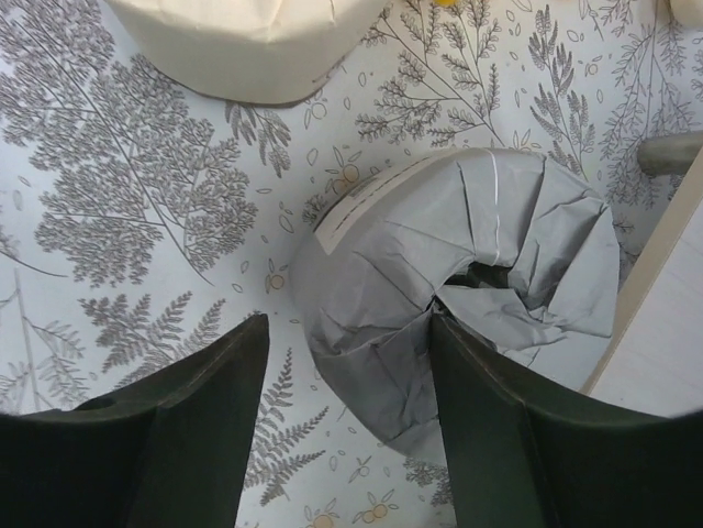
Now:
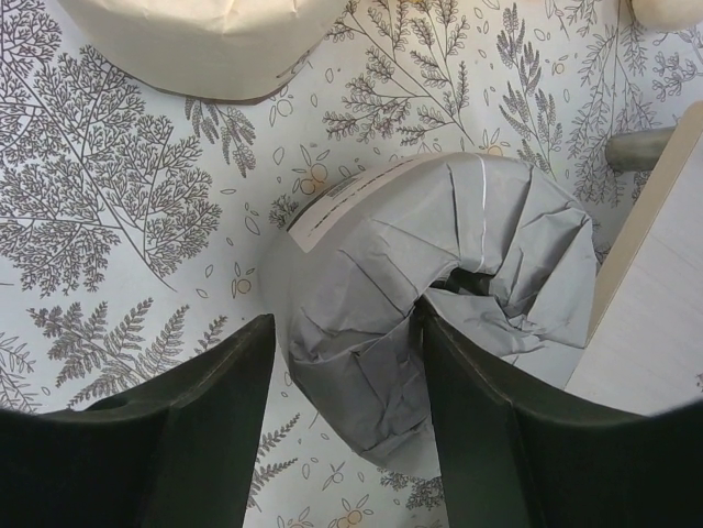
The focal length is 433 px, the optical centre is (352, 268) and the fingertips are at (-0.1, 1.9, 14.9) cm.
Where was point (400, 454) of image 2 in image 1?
[424, 443]
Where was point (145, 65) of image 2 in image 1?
[191, 72]
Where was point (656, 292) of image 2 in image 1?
[689, 297]
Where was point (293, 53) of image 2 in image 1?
[329, 59]
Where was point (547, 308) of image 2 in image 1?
[568, 299]
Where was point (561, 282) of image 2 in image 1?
[582, 272]
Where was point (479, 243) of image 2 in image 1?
[493, 237]
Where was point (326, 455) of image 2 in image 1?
[353, 449]
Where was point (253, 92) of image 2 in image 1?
[289, 96]
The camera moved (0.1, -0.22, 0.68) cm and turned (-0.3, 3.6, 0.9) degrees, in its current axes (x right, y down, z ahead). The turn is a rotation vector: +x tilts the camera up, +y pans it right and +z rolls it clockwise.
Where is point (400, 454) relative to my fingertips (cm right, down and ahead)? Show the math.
Same point in image 1: (424, 443)
Lens distortion: small
Without the rotation = (424, 443) rotated by (0.3, -3.6, -0.9) degrees = (399, 438)
Parallax in y = 438 - 454 = -16 px
Pixels from centre = 438 - 268 = 170 px
Depth = (focal length * move down - pixels from centre * move ahead) / parallax = (433 * (-0.22) - 170 * 0.68) / (-16) = (-95.26 - 115.6) / (-16) = -210.86 / (-16) = 13.2 cm
Right of the camera = (x - centre x) * depth / focal length = (400 - 352) * 13.2 / 433 = 1.5 cm
Down from the camera = (y - centre y) * depth / focal length = (454 - 268) * 13.2 / 433 = 5.7 cm
From the fingertips = (right, down, depth) - fingertips = (1.5, 5.7, 13.2) - (-0.1, 1.9, 14.9) = (1.6, 3.8, -1.7) cm
Between the fingers? maybe
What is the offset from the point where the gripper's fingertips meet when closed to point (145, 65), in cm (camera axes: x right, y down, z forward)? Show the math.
Same point in image 1: (191, 72)
Lens distortion: small
Without the rotation = (191, 72) rotated by (0.3, -3.6, -0.9) degrees = (156, 67)
Parallax in x = 156 - 145 = 11 px
Pixels from centre = 156 - 352 = -196 px
Depth = (focal length * move right - pixels from centre * move ahead) / parallax = (433 * 0.1 - (-196) * 0.68) / 11 = (43.3 - (-133.28)) / 11 = 176.58 / 11 = 16.1 cm
Right of the camera = (x - centre x) * depth / focal length = (145 - 352) * 16.1 / 433 = -7.7 cm
Down from the camera = (y - centre y) * depth / focal length = (65 - 268) * 16.1 / 433 = -7.5 cm
From the fingertips = (right, down, depth) - fingertips = (-7.7, -7.5, 16.1) - (-0.1, 1.9, 14.9) = (-7.6, -9.4, 1.2) cm
Between the fingers? no
